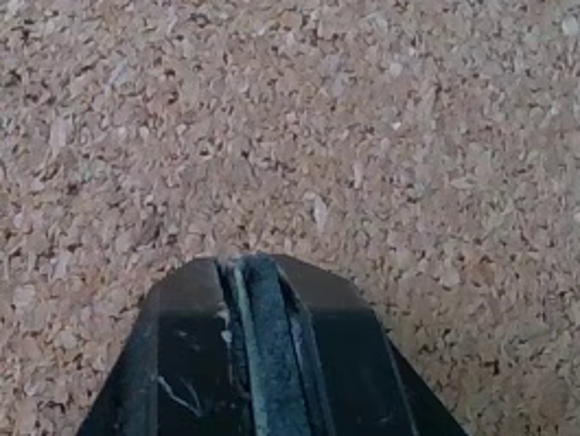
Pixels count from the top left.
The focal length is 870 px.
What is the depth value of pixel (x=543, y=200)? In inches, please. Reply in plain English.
The distance between the lens and pixel (x=543, y=200) is 4.7 in.
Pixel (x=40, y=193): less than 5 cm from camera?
No.
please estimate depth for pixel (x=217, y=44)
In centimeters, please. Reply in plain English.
The range from the camera to pixel (x=217, y=44) is 12.0 cm.
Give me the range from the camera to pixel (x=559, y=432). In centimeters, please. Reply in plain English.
Pixel (x=559, y=432) lies at roughly 10.8 cm from the camera.
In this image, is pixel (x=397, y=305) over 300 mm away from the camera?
No.
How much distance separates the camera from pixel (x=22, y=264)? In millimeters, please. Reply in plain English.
The camera is separated from pixel (x=22, y=264) by 104 mm.
